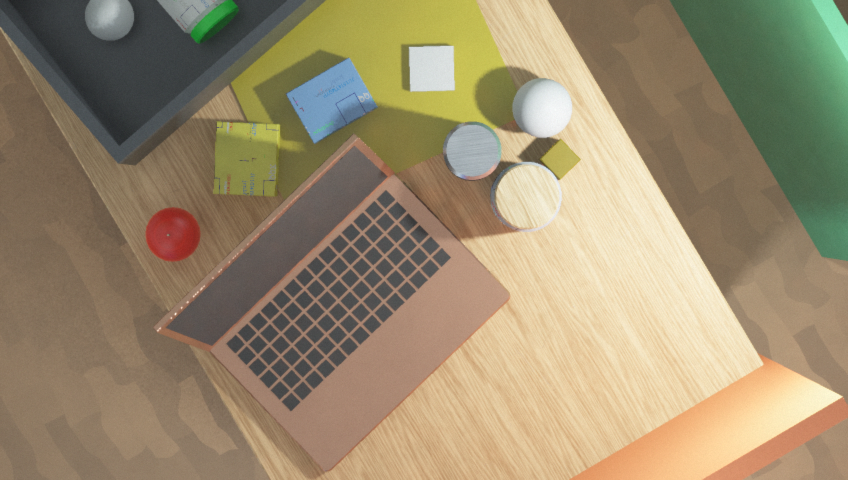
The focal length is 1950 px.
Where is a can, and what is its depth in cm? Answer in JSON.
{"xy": [472, 151], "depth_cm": 219.4}
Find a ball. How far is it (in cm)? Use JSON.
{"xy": [109, 18], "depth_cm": 226.1}
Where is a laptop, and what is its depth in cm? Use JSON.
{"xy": [339, 303], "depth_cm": 231.1}
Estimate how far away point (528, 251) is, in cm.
232.0
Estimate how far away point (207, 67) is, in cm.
231.6
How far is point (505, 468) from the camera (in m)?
2.326
